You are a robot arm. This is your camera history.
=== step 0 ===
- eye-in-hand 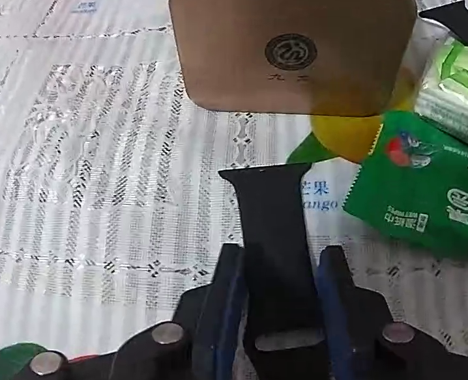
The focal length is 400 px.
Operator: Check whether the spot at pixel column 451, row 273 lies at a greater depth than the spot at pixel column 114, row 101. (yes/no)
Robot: no
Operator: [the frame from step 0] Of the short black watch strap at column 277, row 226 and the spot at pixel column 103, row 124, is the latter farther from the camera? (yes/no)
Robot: yes
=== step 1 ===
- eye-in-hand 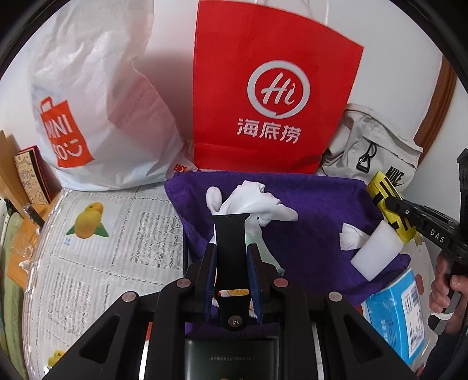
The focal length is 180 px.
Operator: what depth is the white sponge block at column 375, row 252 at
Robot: around 17.7 cm
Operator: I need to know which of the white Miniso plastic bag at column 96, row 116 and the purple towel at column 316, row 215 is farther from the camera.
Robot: the purple towel
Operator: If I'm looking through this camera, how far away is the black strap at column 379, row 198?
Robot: around 18.1 cm
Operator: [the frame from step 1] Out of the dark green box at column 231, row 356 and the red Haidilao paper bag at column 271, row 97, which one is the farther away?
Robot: the red Haidilao paper bag
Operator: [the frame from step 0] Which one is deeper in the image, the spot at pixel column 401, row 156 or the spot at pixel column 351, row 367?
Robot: the spot at pixel column 401, row 156
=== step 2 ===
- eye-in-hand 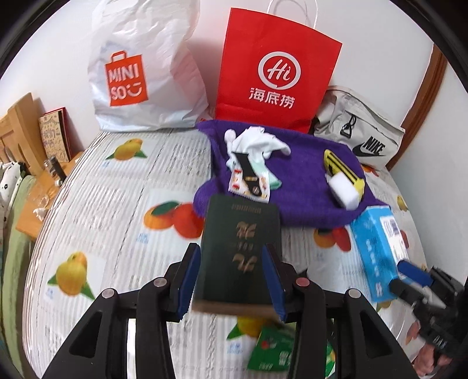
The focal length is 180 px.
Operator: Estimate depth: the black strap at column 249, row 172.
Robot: around 27.3 cm
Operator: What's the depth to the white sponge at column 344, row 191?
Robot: around 23.0 cm
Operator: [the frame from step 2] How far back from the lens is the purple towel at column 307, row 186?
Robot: around 30.3 cm
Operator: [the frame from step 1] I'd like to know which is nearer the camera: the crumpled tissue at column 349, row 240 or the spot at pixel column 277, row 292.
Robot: the spot at pixel column 277, row 292
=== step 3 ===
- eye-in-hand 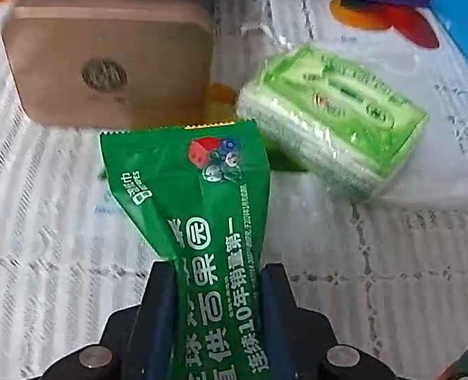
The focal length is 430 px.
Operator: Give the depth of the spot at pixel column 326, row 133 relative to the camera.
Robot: around 16.1 cm
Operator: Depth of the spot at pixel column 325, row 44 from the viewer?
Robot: around 23.5 cm
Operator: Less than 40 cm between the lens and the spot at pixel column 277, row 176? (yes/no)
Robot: yes
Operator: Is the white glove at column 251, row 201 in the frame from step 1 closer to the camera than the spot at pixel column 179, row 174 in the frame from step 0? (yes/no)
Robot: no
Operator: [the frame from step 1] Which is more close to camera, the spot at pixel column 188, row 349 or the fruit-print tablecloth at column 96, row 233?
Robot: the spot at pixel column 188, row 349
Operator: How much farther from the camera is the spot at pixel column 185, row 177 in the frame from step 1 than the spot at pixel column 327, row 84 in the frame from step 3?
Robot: 5.8 cm
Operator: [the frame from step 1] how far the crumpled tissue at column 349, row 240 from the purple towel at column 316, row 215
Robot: around 7.0 cm
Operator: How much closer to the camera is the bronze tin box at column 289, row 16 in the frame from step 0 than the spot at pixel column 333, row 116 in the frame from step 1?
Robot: 10.2 cm
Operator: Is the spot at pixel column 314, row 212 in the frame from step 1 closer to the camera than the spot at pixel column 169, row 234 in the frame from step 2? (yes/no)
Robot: no
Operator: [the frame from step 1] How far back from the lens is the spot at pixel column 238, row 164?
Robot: around 29.5 cm
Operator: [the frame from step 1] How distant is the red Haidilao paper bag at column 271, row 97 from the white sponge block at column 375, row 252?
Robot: around 25.0 cm
